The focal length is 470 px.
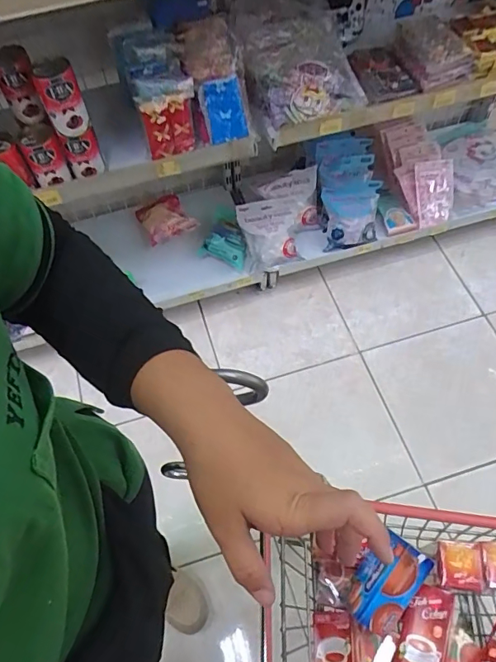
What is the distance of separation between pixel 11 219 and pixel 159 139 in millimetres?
833

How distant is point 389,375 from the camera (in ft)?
4.34

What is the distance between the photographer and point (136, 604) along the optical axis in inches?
13.65

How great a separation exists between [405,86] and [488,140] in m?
0.74

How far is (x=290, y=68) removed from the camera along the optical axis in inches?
41.91

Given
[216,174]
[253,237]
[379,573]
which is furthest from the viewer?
[216,174]

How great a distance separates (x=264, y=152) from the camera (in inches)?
62.37

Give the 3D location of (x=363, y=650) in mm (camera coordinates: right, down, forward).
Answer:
(168, 463, 651)

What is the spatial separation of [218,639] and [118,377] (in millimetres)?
934

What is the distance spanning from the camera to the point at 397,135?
157.3 cm

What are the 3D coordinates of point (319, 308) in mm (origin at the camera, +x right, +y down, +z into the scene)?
(220, -66, 1446)

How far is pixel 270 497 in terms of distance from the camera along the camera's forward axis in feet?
0.82

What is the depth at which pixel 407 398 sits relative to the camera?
4.223 ft

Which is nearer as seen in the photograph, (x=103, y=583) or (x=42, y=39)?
(x=103, y=583)

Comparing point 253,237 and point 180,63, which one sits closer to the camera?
point 180,63

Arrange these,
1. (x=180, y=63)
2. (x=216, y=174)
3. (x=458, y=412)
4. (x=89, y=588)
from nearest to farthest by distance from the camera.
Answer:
(x=89, y=588), (x=180, y=63), (x=458, y=412), (x=216, y=174)

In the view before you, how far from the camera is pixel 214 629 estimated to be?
39.32 inches

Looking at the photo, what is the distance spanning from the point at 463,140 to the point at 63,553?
1.80 m

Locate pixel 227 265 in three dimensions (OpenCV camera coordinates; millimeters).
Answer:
(-60, -189, 1391)

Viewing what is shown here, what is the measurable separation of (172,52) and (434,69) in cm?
59.9

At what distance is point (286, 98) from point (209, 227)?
0.44 m

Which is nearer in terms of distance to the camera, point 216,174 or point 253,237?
point 253,237

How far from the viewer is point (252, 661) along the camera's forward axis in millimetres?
957
